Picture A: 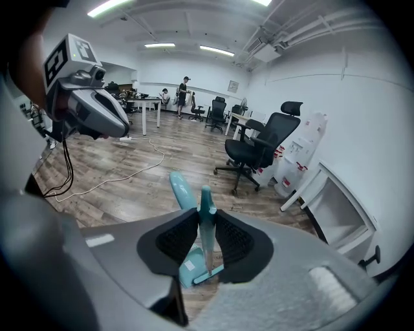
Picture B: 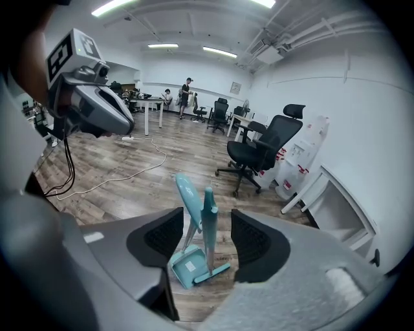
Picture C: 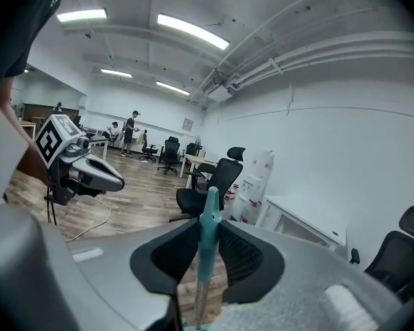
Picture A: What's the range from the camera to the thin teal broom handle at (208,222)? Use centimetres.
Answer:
10.3 cm
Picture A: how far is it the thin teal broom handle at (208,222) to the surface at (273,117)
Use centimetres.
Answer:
147.6 cm
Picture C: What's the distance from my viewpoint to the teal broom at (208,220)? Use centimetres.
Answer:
9.4 cm
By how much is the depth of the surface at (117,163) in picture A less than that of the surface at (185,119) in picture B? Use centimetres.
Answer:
277.0 cm
